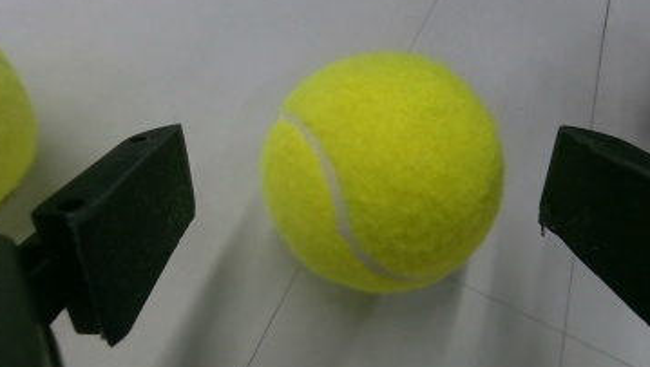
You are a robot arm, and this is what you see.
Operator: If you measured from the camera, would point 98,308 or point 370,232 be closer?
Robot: point 98,308
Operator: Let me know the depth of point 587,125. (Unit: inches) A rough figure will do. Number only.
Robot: 7
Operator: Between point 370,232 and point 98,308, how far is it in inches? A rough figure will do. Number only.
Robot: 2
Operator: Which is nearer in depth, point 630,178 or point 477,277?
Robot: point 630,178
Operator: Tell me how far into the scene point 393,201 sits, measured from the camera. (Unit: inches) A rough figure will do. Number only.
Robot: 3
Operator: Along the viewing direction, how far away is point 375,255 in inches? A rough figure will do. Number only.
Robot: 3
